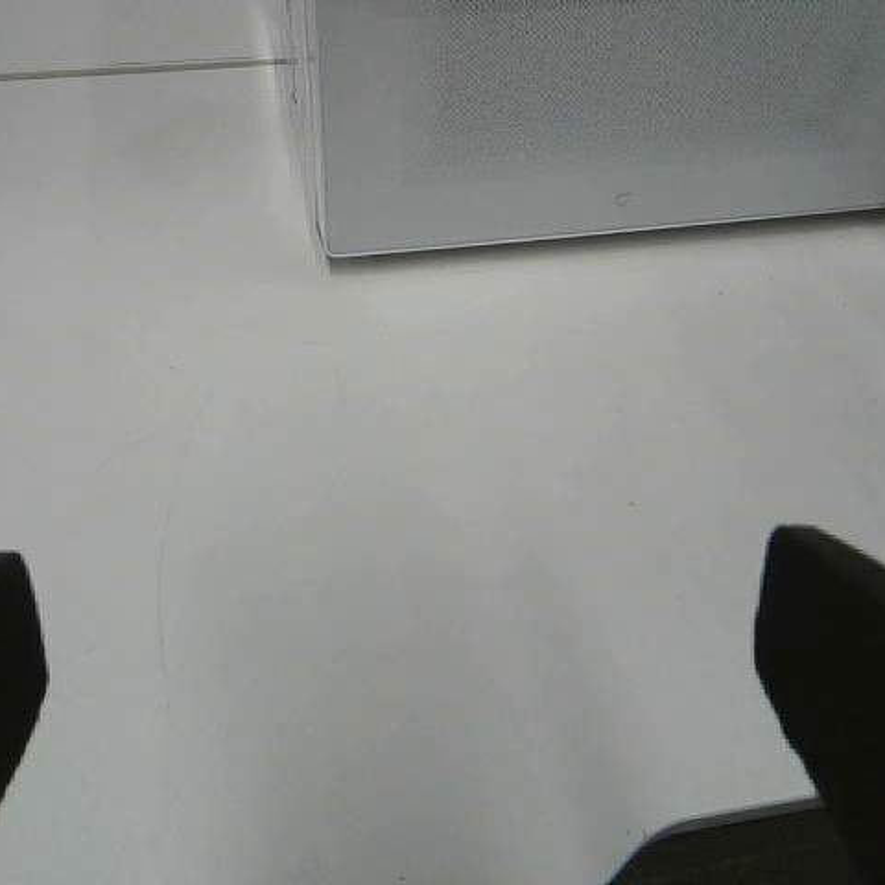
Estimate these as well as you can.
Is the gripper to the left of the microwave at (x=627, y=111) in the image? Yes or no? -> yes
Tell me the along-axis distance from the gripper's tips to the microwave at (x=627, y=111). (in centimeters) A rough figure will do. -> 40
